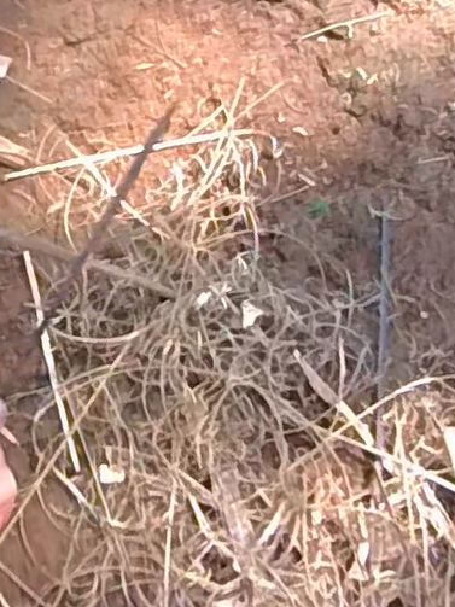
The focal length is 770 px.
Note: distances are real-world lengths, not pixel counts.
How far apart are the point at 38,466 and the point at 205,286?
0.240 metres

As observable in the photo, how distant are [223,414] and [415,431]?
18.8cm

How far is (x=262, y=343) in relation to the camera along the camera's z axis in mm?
804

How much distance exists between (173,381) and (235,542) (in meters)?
0.154

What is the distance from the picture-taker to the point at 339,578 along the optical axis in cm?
75.1

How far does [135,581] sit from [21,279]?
309 mm

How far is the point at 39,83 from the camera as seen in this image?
85.2 cm

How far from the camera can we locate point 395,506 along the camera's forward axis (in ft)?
2.562

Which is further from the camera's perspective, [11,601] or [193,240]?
[193,240]

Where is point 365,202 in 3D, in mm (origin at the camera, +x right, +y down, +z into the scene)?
(152, -115, 867)

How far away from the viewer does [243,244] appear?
32.96 inches

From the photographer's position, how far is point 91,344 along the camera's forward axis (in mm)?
797

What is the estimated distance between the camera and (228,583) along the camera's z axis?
745 mm

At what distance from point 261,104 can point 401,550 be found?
1.561 feet

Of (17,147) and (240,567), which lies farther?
(17,147)

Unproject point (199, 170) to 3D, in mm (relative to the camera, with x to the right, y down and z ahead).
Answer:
(-31, -148, 842)

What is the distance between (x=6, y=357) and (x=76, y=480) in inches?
5.49

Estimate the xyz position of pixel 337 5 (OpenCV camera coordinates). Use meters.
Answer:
(0.134, -0.360, 0.898)

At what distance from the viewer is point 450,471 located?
0.779 m

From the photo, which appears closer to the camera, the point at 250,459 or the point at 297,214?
the point at 250,459

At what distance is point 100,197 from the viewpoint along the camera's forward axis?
0.818 m
